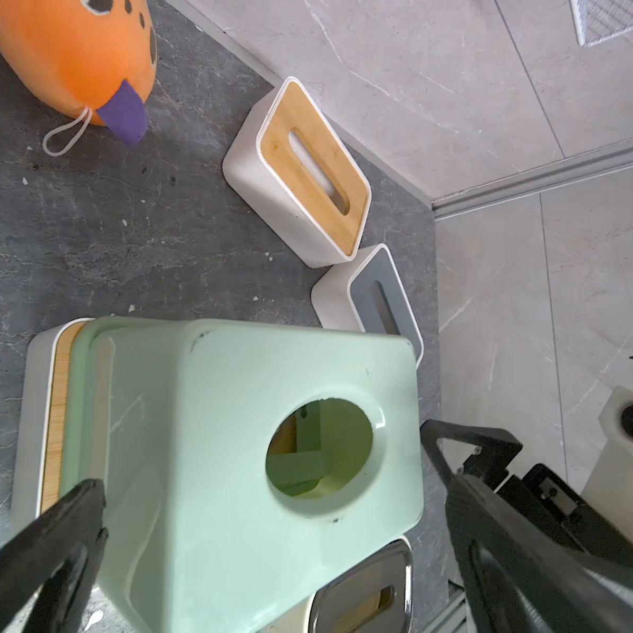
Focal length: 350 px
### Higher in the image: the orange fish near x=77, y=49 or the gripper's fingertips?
The orange fish near x=77, y=49

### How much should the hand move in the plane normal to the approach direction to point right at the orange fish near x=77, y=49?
Left by 12.1 cm / up by 11.9 cm

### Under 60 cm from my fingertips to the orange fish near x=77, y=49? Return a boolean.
True

